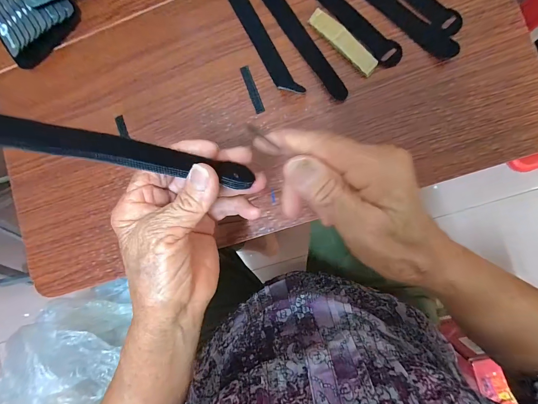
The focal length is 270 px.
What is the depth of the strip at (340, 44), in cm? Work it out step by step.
Edges: (313, 13), (374, 70)
True span ≈ 8.5 cm
Apparent span = √((374 - 313)² + (70 - 13)²) = 83 px
Distance = focal length × true span / apparent span = 270 × 8.5 / 83 = 27.7 cm
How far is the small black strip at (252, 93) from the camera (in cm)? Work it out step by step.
Edges: (243, 66), (261, 113)
True span ≈ 5.4 cm
Apparent span = √((261 - 243)² + (113 - 66)²) = 50 px
Distance = focal length × true span / apparent span = 270 × 5.4 / 50 = 29.2 cm
